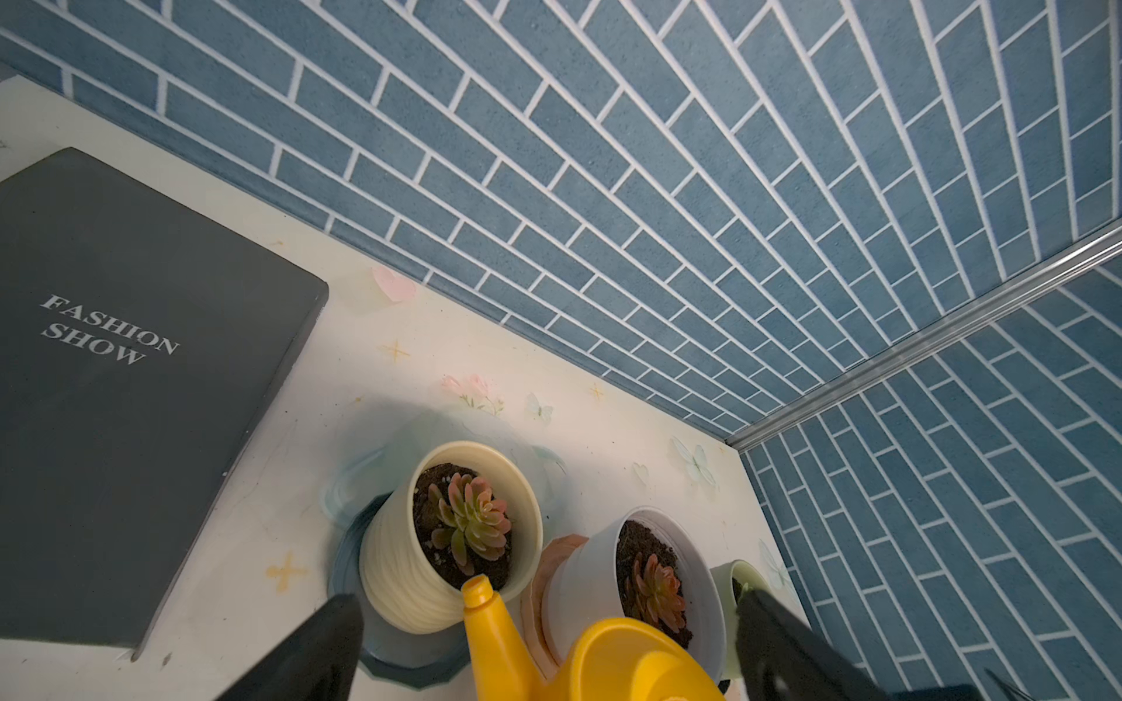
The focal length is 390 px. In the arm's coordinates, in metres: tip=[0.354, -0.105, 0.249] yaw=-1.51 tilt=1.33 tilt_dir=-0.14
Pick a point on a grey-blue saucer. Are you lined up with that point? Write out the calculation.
Grey-blue saucer: at (389, 658)
Going straight down, the gripper lands: below the image
Offset right in the image ~ 0.053 m
Offset up in the image ~ 0.029 m
Image right, in the arm's axes = (cos(yaw), sin(yaw)) = (cos(-1.51), sin(-1.51)) = (0.061, -0.998)
Image up, in the arm's axes = (-sin(yaw), cos(yaw)) = (0.998, 0.061)
Move = offset right * image right + offset up * image up = 0.053 * (0.061, -0.998) + 0.029 * (0.998, 0.061) = (0.032, -0.051) m
Goal = tip + move = (0.354, -0.105) + (0.032, -0.051) = (0.386, -0.156) m
Distance to move = sqrt(0.032**2 + (-0.051)**2) = 0.060 m
Lined up (within 0.02 m)? 0.060 >= 0.02, so no
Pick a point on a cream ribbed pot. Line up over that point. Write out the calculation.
Cream ribbed pot: at (400, 570)
Going straight down, the gripper lands: below the image
Offset right in the image ~ 0.020 m
Offset up in the image ~ 0.057 m
Image right, in the arm's axes = (cos(yaw), sin(yaw)) = (cos(-1.51), sin(-1.51)) = (0.061, -0.998)
Image up, in the arm's axes = (-sin(yaw), cos(yaw)) = (0.998, 0.061)
Move = offset right * image right + offset up * image up = 0.020 * (0.061, -0.998) + 0.057 * (0.998, 0.061) = (0.058, -0.016) m
Goal = tip + move = (0.354, -0.105) + (0.058, -0.016) = (0.412, -0.121) m
Distance to move = sqrt(0.058**2 + (-0.016)**2) = 0.060 m
Lined up before moving (within 0.02 m)? 0.060 >= 0.02, so no
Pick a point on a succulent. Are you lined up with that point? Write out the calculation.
Succulent: at (471, 523)
Going straight down, the gripper lands: below the image
Offset right in the image ~ 0.054 m
Offset up in the image ~ 0.088 m
Image right, in the arm's axes = (cos(yaw), sin(yaw)) = (cos(-1.51), sin(-1.51)) = (0.061, -0.998)
Image up, in the arm's axes = (-sin(yaw), cos(yaw)) = (0.998, 0.061)
Move = offset right * image right + offset up * image up = 0.054 * (0.061, -0.998) + 0.088 * (0.998, 0.061) = (0.091, -0.049) m
Goal = tip + move = (0.354, -0.105) + (0.091, -0.049) = (0.445, -0.154) m
Distance to move = sqrt(0.091**2 + (-0.049)**2) = 0.103 m
Lined up (within 0.02 m)? 0.103 >= 0.02, so no
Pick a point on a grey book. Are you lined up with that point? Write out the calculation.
Grey book: at (121, 363)
Going straight down, the gripper lands: below the image
Offset right in the image ~ -0.166 m
Offset up in the image ~ 0.142 m
Image right, in the arm's axes = (cos(yaw), sin(yaw)) = (cos(-1.51), sin(-1.51)) = (0.061, -0.998)
Image up, in the arm's axes = (-sin(yaw), cos(yaw)) = (0.998, 0.061)
Move = offset right * image right + offset up * image up = -0.166 * (0.061, -0.998) + 0.142 * (0.998, 0.061) = (0.132, 0.174) m
Goal = tip + move = (0.354, -0.105) + (0.132, 0.174) = (0.486, 0.069) m
Distance to move = sqrt(0.132**2 + 0.174**2) = 0.218 m
Lined up (within 0.02 m)? 0.218 >= 0.02, so no
